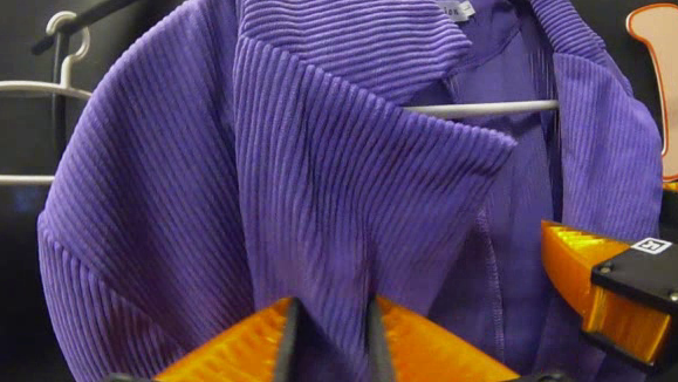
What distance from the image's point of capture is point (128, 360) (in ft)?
0.345

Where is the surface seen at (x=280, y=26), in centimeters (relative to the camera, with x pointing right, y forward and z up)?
(-1.9, 10.5, 5.8)

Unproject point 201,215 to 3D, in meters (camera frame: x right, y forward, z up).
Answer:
(-0.044, 0.117, -0.010)

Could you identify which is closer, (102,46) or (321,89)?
(321,89)

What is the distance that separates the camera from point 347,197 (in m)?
0.115

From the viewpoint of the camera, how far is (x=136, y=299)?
0.110 metres

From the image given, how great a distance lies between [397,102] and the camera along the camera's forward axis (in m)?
0.109

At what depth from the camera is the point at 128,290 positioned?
10.8 cm

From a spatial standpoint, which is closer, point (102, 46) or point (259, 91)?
point (259, 91)

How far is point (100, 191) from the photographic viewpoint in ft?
0.334

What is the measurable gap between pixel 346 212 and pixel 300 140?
30 millimetres

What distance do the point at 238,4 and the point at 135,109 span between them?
0.054 metres

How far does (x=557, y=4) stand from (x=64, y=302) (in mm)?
279

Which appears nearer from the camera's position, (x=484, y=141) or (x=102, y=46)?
(x=484, y=141)

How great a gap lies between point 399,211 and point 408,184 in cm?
1.1

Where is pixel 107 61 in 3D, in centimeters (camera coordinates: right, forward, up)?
(-33.3, 42.8, 19.3)

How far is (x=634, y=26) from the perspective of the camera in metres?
0.359

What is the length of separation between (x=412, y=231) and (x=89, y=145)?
4.34 inches

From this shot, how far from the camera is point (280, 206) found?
111 mm

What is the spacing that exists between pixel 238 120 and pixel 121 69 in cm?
4.6

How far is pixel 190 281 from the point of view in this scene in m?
0.120
